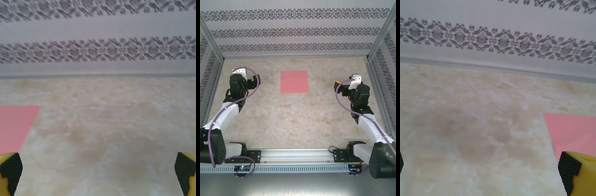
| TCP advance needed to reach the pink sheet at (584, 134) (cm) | 21.4 |
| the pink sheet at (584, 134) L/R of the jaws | right |
